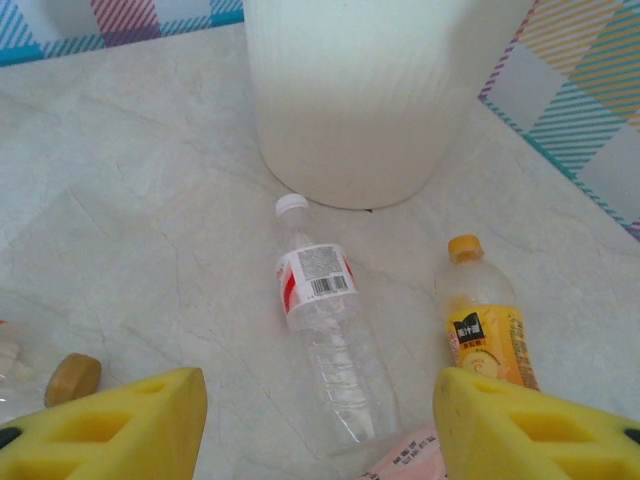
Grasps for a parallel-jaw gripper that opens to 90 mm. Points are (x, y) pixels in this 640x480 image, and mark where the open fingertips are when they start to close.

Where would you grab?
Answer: [[266, 303], [362, 284]]

